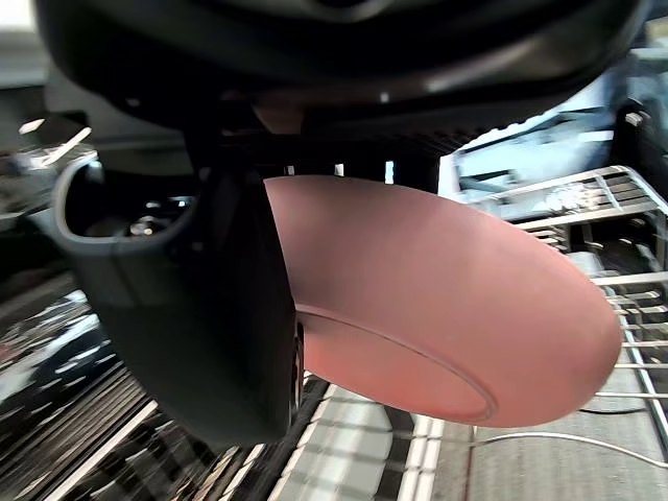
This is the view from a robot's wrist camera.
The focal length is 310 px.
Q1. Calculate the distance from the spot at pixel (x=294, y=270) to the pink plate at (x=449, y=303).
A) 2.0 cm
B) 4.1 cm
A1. B

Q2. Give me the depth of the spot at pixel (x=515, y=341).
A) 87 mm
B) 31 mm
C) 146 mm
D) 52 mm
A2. A

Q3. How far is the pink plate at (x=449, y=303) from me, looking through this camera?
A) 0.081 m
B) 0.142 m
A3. A

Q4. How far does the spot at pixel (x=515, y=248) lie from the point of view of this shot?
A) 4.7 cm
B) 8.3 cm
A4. B

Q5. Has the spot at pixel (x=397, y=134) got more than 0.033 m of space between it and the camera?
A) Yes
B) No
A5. A

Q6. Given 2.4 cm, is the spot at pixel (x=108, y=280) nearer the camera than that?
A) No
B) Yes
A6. A

